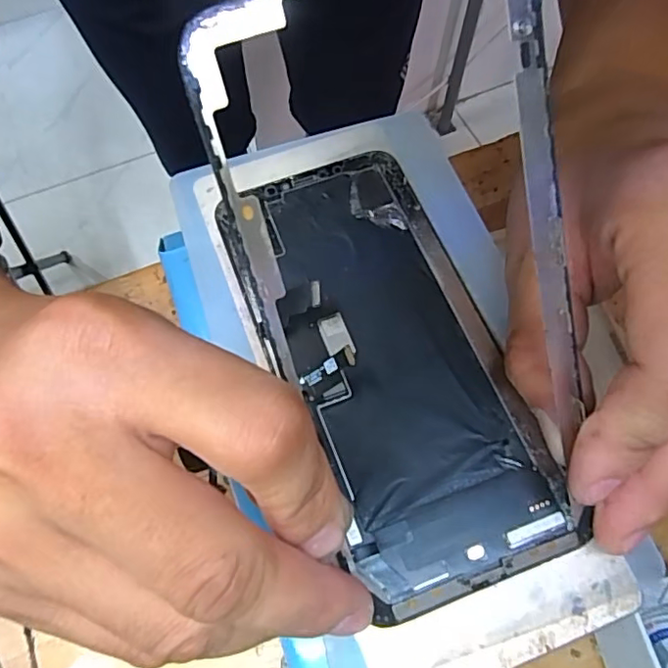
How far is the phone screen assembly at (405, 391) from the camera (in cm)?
18.7
